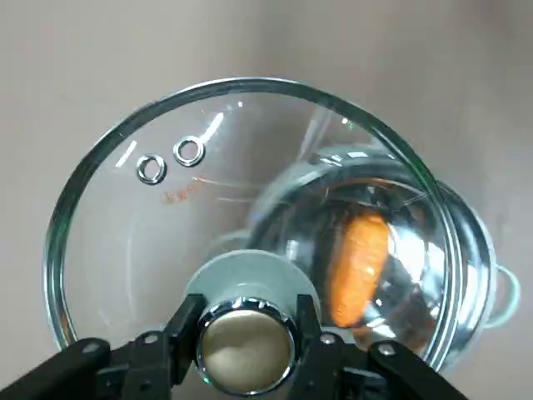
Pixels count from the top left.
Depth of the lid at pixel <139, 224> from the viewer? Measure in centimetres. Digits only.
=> 23.4
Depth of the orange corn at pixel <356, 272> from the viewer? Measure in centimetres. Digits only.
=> 24.5
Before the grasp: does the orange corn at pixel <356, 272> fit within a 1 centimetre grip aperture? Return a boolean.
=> false
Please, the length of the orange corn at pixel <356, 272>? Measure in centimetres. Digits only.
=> 9.4
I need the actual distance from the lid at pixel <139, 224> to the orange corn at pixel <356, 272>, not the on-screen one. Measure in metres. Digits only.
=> 0.165
